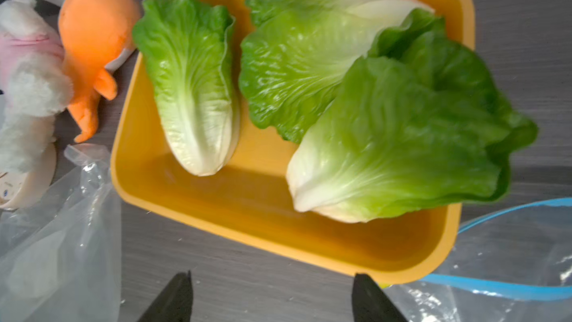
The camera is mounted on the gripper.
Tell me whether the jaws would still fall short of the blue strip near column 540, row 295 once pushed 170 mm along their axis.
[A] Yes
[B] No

[B]

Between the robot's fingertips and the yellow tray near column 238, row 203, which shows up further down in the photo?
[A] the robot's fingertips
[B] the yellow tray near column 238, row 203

[A]

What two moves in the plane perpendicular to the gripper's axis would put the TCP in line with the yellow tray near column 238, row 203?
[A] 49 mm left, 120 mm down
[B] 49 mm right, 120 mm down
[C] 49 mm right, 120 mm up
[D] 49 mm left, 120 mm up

[A]

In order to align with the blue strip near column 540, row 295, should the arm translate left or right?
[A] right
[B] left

[A]

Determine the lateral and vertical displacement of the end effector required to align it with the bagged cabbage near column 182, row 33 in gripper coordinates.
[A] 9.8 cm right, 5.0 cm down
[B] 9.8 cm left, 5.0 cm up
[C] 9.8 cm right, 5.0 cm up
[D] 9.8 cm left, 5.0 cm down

[B]

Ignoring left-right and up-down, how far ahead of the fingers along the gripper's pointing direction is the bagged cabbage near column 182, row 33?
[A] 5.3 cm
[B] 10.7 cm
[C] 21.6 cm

[C]

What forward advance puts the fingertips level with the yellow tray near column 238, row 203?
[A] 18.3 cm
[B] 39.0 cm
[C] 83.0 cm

[A]

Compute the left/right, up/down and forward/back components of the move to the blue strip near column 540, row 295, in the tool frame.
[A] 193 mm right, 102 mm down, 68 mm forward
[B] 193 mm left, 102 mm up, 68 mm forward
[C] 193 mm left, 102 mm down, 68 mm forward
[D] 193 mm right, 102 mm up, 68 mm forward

[A]

